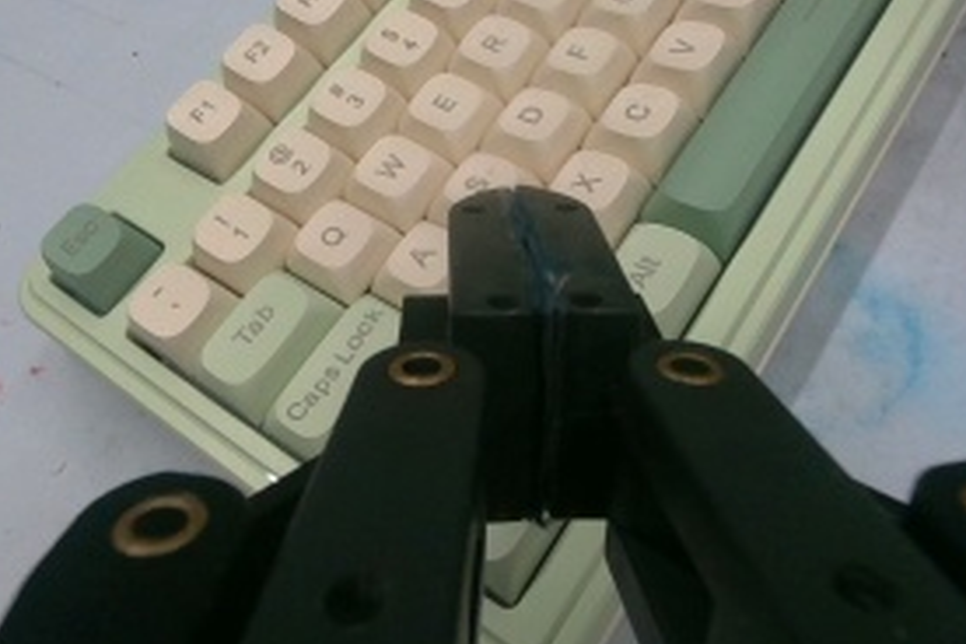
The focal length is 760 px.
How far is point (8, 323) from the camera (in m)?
0.203
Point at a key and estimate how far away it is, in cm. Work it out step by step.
Position in the image: (572, 43)
Opposite edges: (555, 48), (615, 85)
Size in the image = √((615 - 555)² + (85 - 48)²) = 70 px
Actual size ≈ 1.5 cm
Distance = focal length · actual size / size in the image = 760 · 1.5 / 70 = 16.3 cm
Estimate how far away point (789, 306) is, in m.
0.139
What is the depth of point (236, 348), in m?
0.141
